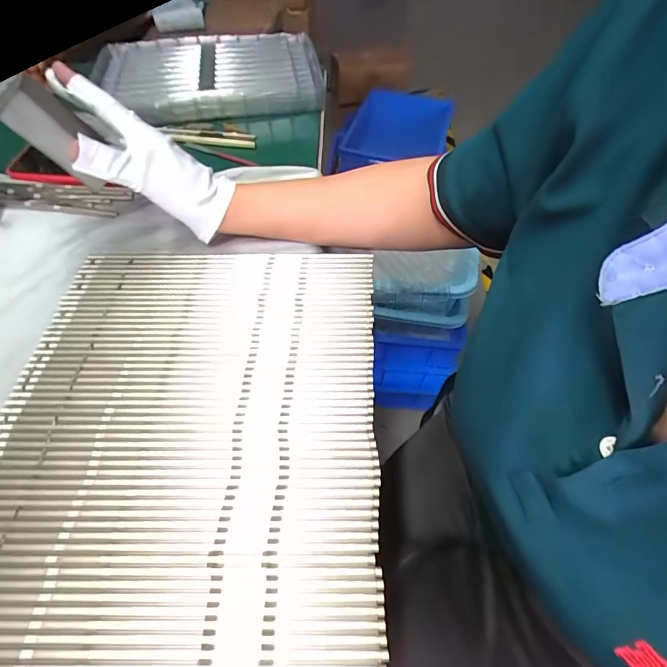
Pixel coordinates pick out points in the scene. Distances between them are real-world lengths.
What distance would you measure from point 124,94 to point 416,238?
402 millimetres

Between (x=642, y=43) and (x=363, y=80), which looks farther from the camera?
(x=363, y=80)

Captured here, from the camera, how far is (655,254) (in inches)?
5.99

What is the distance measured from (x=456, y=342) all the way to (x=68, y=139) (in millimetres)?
729

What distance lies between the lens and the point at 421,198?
34.8cm

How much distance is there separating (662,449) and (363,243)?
27.4cm

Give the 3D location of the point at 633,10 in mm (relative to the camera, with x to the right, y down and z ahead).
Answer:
(129, -139, 179)

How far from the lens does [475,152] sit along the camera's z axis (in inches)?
12.11

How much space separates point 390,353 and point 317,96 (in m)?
0.522

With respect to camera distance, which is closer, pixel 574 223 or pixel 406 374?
pixel 574 223

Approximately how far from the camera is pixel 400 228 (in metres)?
0.362

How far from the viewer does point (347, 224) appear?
1.169 ft

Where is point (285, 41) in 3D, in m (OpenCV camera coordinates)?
(-0.066, -0.399, 0.568)

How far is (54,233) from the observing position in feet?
1.252

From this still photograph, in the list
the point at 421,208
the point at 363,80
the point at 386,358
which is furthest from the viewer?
the point at 363,80

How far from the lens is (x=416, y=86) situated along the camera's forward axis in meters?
1.951

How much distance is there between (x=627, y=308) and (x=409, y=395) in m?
0.873

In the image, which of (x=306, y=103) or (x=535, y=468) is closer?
(x=535, y=468)

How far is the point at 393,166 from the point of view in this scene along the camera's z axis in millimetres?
369

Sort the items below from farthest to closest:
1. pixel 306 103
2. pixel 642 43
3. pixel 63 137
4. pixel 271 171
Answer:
1. pixel 306 103
2. pixel 271 171
3. pixel 63 137
4. pixel 642 43

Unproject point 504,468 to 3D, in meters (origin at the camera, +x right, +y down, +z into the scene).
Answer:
(0.092, 0.072, 0.222)

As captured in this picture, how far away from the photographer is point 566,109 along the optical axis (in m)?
0.207

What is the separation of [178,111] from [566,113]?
43.5 cm
